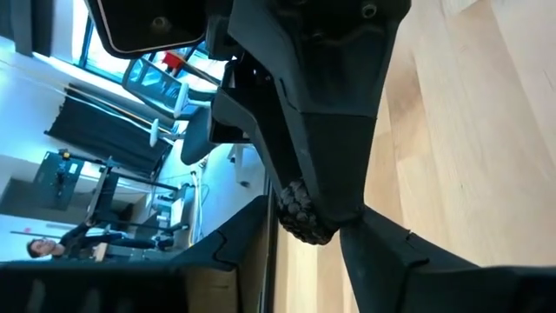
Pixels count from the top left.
tool tip to the berry at pixel (305,213) - 1.0 in
